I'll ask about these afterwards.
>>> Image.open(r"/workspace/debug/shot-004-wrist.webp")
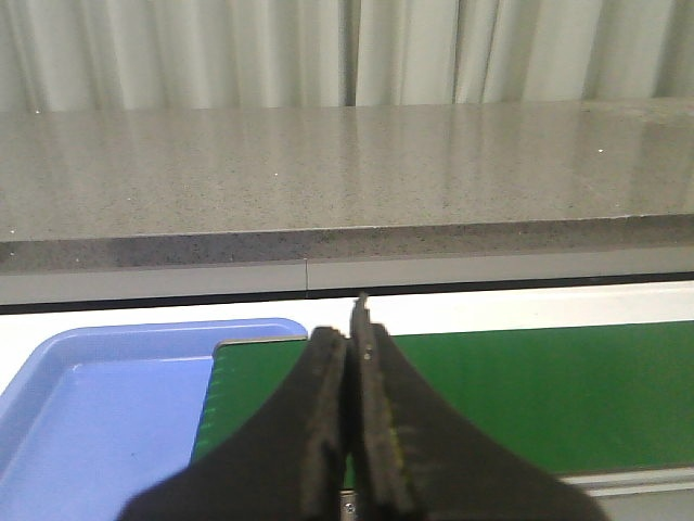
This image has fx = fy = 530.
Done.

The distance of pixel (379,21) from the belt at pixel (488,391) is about 95.6 cm.
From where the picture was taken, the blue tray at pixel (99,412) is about 47.5 cm away.
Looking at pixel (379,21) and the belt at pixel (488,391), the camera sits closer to the belt at pixel (488,391).
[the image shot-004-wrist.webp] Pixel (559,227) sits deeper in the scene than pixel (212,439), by 25.9 cm.
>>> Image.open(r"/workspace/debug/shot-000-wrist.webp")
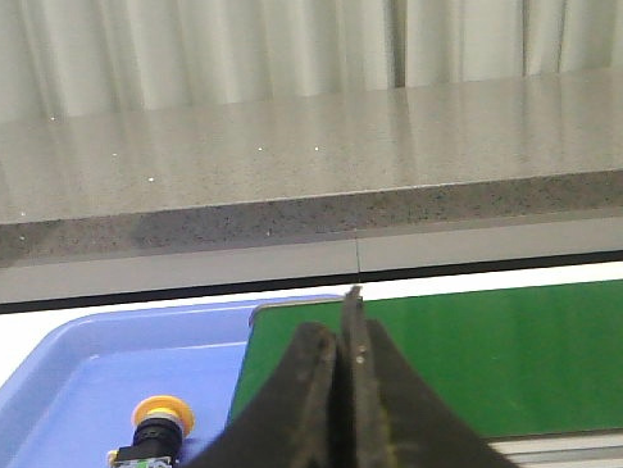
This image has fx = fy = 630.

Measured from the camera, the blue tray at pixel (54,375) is 50.2 cm away.
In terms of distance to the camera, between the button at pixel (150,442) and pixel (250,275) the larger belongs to pixel (250,275).
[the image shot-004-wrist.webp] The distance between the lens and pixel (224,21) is 111.4 cm.
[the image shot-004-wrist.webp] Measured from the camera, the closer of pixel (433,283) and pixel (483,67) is pixel (433,283).
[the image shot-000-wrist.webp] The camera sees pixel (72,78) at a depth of 109.7 cm.
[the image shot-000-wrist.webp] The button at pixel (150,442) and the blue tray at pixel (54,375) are 15.5 cm apart.
